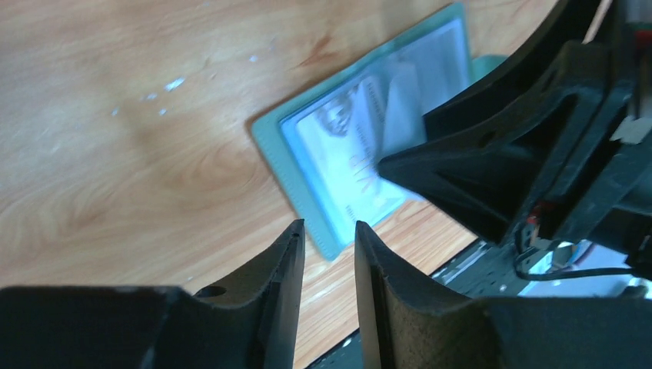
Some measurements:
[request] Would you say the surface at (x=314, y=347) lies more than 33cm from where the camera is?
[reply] nope
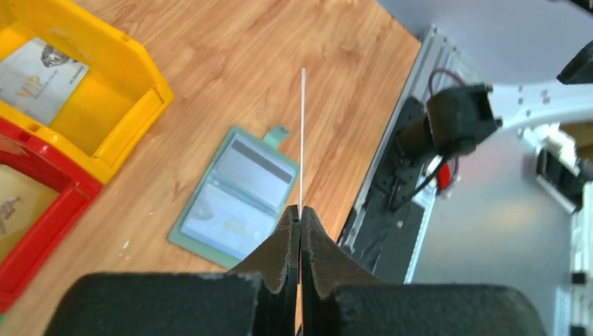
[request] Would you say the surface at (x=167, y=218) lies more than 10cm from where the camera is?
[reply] yep
